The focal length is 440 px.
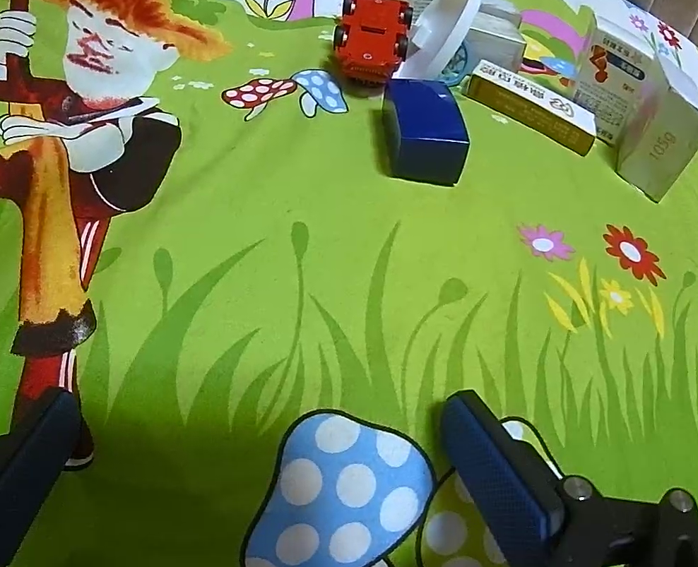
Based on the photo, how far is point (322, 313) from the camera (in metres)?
0.132

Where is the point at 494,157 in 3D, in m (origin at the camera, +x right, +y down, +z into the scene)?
(0.072, -0.058, 0.195)

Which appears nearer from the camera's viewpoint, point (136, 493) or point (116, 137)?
point (136, 493)

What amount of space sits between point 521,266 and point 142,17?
0.230 meters

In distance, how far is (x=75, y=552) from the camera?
7.8 centimetres

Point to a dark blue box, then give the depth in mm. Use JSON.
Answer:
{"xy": [426, 129], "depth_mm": 160}

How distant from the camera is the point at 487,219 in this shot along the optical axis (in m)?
0.169

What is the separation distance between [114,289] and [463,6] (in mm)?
197

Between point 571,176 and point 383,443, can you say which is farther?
point 571,176

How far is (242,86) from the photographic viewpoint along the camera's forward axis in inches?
7.71

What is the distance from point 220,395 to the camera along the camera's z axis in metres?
0.112

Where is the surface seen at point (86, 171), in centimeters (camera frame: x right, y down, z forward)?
(-9.4, -4.1, 13.4)

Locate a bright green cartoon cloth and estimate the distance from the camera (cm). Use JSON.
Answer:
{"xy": [267, 271], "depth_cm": 13.7}

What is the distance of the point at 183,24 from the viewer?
0.213 meters

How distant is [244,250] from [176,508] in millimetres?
83

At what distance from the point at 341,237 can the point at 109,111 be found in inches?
4.69

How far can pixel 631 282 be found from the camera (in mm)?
167

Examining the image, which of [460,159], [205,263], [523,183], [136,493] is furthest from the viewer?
[523,183]

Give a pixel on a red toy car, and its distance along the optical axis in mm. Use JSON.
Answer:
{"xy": [372, 34], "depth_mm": 191}

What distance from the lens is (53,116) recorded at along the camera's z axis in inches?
5.52
